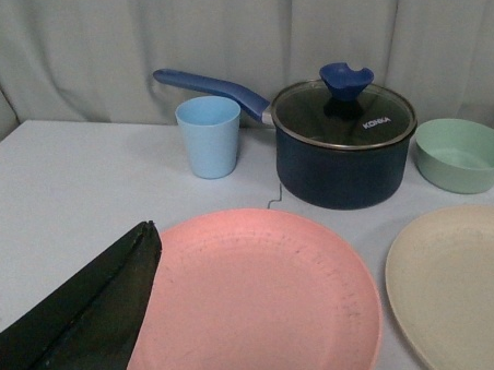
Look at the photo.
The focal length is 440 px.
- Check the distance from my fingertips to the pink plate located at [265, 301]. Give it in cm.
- Roughly 32.0 centimetres
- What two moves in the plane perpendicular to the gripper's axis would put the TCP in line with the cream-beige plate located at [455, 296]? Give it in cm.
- 14.3 centimetres to the right, then 25.5 centimetres down
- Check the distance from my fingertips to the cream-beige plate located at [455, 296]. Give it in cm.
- Roughly 34.8 centimetres
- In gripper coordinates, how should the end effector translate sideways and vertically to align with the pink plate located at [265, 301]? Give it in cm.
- 3.0 centimetres to the left, then 25.8 centimetres down
